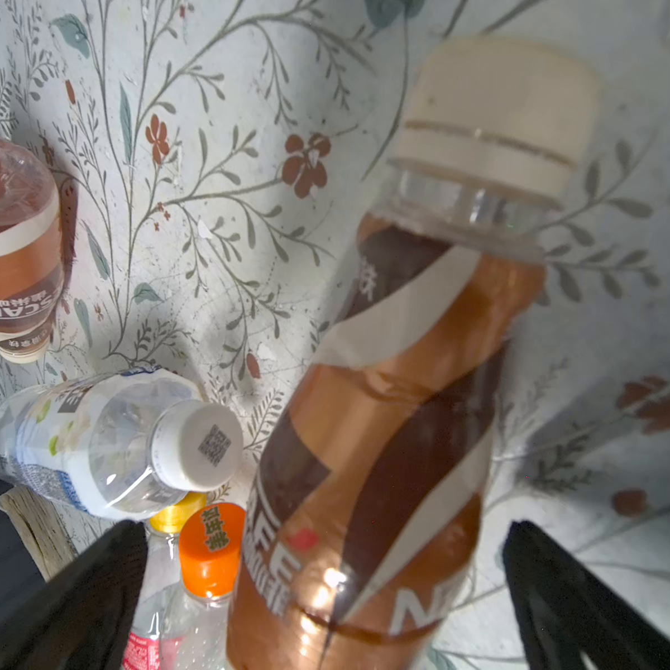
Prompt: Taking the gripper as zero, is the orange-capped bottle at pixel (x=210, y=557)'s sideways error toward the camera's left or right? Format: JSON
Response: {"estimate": "left"}

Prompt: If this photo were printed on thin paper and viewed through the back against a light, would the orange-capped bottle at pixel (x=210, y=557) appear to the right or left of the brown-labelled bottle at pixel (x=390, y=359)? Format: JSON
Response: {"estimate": "right"}

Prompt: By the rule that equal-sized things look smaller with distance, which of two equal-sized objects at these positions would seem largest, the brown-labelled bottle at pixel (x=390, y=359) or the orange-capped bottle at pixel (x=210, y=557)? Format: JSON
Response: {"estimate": "the brown-labelled bottle"}

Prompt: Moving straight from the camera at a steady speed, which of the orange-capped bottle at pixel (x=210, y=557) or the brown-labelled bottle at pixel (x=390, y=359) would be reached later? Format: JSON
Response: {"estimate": "the orange-capped bottle"}

